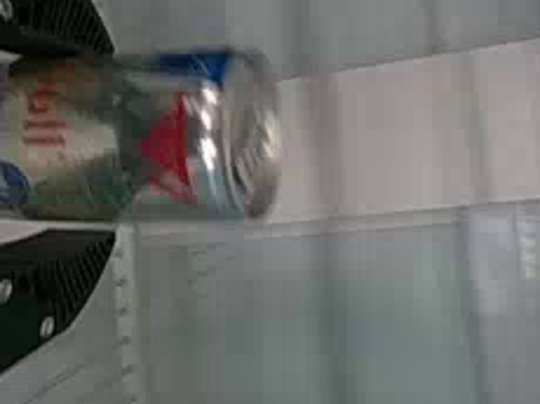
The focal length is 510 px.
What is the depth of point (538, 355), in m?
0.27
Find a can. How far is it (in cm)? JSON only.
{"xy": [81, 139], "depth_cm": 14.5}
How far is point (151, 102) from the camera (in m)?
0.14
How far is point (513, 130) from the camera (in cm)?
26.6
